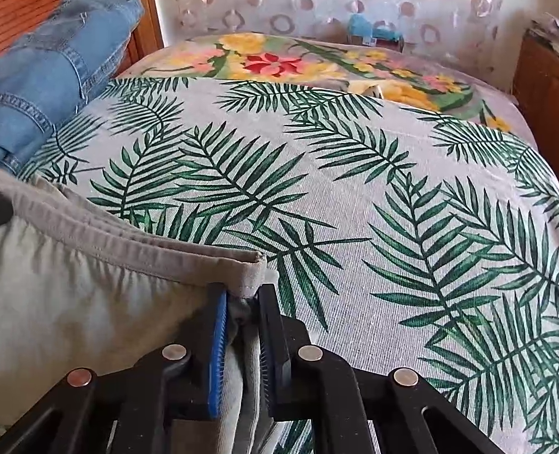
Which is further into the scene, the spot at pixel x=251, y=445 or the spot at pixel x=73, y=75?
The spot at pixel x=73, y=75

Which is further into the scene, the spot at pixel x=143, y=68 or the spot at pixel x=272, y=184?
The spot at pixel x=143, y=68

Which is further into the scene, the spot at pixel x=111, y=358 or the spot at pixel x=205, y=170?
The spot at pixel x=205, y=170

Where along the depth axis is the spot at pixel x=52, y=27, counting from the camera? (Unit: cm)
25.2cm

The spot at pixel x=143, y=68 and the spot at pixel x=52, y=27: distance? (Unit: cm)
85.1cm

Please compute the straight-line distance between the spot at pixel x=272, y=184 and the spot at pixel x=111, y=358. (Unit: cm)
15.0cm

